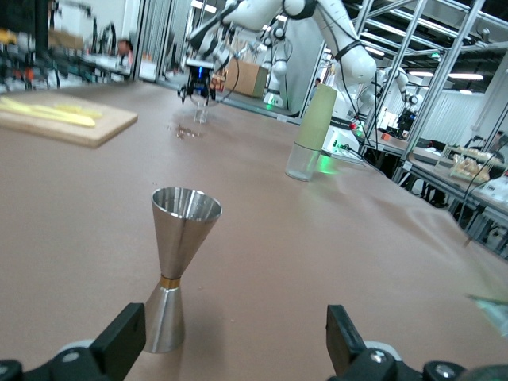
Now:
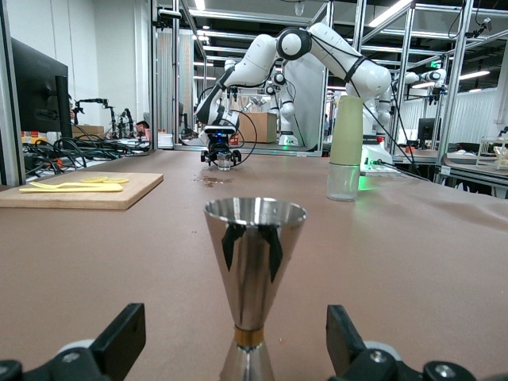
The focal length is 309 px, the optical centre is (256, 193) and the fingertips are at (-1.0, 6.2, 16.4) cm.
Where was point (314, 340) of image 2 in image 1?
[226, 293]
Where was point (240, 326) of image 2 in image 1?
[164, 275]
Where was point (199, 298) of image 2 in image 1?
[146, 244]
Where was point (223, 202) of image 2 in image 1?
[167, 190]
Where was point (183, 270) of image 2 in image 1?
[138, 218]
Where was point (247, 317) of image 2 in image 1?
[169, 270]
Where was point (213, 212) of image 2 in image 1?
[156, 199]
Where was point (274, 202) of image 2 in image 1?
[204, 195]
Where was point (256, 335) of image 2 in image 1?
[174, 282]
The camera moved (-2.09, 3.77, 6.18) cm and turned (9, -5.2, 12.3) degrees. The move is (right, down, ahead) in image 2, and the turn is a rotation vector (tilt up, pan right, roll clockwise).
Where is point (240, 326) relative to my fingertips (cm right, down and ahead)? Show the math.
Match in image 1: (164, 275)
Lens distortion: small, but the shift is too small to rely on once the turn is undone
Depth by eye ≈ 15.3 cm
Right of the camera = (x - centre x) · depth / focal length = (240 - 256) · 15.3 / 309 = -0.8 cm
Down from the camera = (y - centre y) · depth / focal length = (326 - 193) · 15.3 / 309 = 6.6 cm
From the fingertips = (right, down, depth) - fingertips = (-0.8, 6.6, 15.3) - (-1.0, 6.2, 16.4) = (0.2, 0.4, -1.1) cm
If I closed now, would that point be between the fingertips? yes
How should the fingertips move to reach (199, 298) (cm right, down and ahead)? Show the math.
Match in image 1: (146, 244)
Lens distortion: small
Without the rotation = (146, 244) rotated by (-9, 5.2, -12.3) degrees = (191, 313)
Shift in y = 313 - 298 = 15 px
Pixels from centre = 313 - 193 = 120 px
Depth = (focal length · move down - pixels from centre · move ahead) / shift = (309 · 3.77 - 120 · 6.18) / 15 = (1164.93 - 741.6) / 15 = 423.33 / 15 = 28.2 cm
Right of the camera = (x - centre x) · depth / focal length = (199 - 256) · 28.2 / 309 = -5.2 cm
Down from the camera = (y - centre y) · depth / focal length = (298 - 193) · 28.2 / 309 = 9.6 cm
From the fingertips = (right, down, depth) - fingertips = (-5.2, 9.6, 28.2) - (-1.0, 6.2, 16.4) = (-4.2, 3.4, 11.8) cm
If I closed now, would that point be between the fingertips? no
